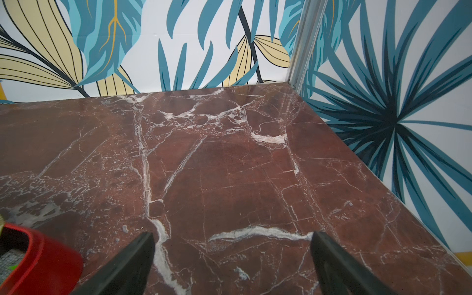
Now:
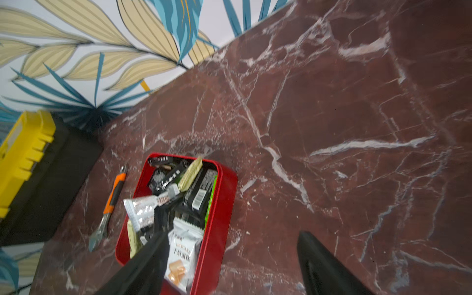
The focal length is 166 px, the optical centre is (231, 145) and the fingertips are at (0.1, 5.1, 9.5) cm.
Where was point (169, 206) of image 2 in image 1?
out of view
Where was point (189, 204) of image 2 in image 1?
out of view
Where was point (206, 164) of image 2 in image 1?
[14, 240]
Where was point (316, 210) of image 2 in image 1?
out of view
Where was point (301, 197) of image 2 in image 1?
out of view
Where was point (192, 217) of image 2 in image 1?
out of view
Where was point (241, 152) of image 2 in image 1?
[111, 221]
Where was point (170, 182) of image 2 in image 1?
out of view
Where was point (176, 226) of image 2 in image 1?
out of view
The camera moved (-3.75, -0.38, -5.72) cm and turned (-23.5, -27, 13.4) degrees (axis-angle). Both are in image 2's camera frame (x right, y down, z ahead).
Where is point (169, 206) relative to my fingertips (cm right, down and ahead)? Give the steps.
Match in image 1: out of view, so can't triangulate
Depth by eye ≈ 26.0 cm
Right of the camera ≈ -9.7 cm
Down from the camera ≈ 9.0 cm
Offset = (right, down, depth) − fingertips = (-9.7, 9.0, 26.0) − (0.1, 5.1, 9.5) = (-9.8, 3.9, 16.5) cm
Between the fingers? no
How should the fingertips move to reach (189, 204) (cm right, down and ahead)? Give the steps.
Match in image 1: out of view, so can't triangulate
Depth by eye ≈ 25.2 cm
Right of the camera ≈ -6.4 cm
Down from the camera ≈ 8.5 cm
Offset = (right, down, depth) − fingertips = (-6.4, 8.5, 25.2) − (0.1, 5.1, 9.5) = (-6.5, 3.4, 15.7) cm
Between the fingers? no
